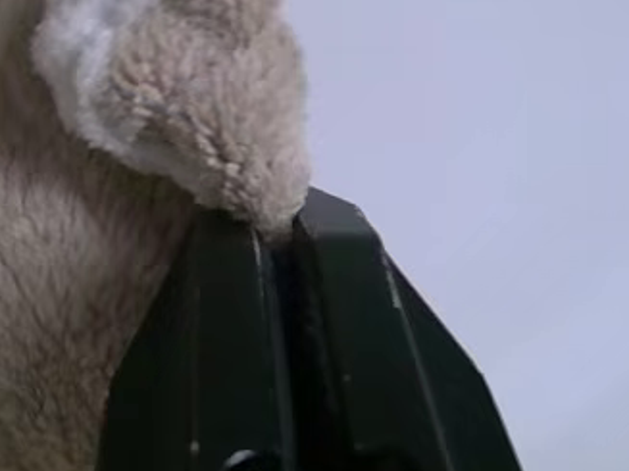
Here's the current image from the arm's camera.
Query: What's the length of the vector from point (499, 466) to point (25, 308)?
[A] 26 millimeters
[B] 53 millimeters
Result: B
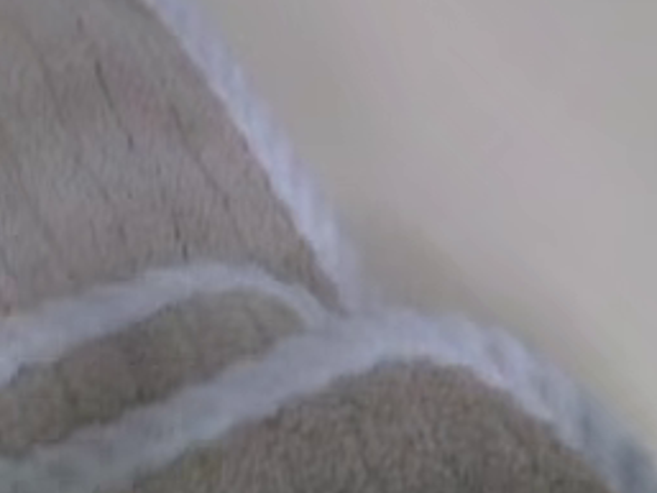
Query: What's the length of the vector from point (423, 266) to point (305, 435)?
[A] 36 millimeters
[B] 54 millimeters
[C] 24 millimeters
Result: B
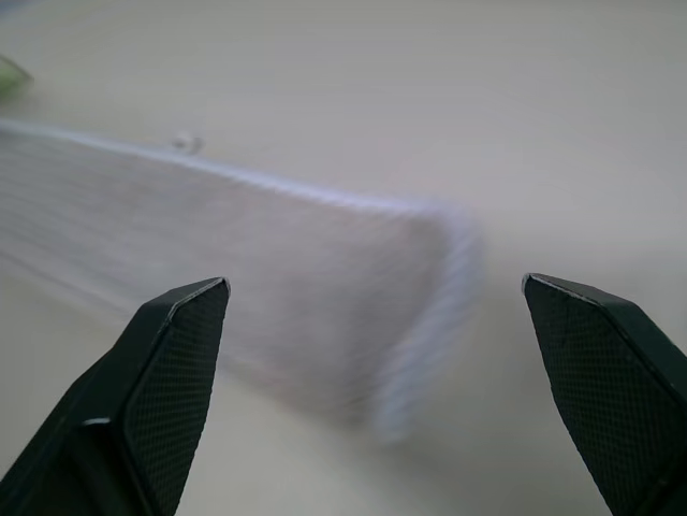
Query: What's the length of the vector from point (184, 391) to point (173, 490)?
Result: 15 millimeters
